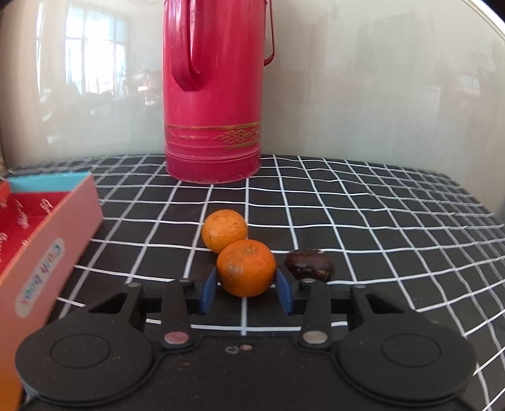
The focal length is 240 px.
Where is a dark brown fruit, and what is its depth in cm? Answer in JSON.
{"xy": [309, 265], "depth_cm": 15.5}
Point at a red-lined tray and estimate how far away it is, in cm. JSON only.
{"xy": [53, 249], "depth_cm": 13.3}
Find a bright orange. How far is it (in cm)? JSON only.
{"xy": [246, 267], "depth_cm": 12.4}
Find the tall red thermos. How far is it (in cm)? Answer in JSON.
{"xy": [215, 95], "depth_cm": 24.7}
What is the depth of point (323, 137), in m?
0.407
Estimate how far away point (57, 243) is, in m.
0.139
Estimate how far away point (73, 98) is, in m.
0.345
